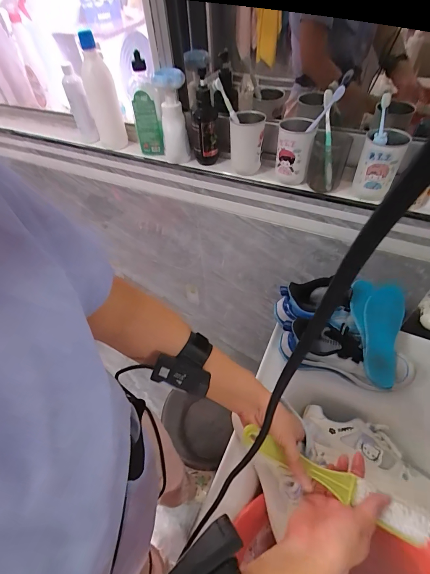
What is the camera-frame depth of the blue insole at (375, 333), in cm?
54.5
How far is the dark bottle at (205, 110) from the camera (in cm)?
71.8
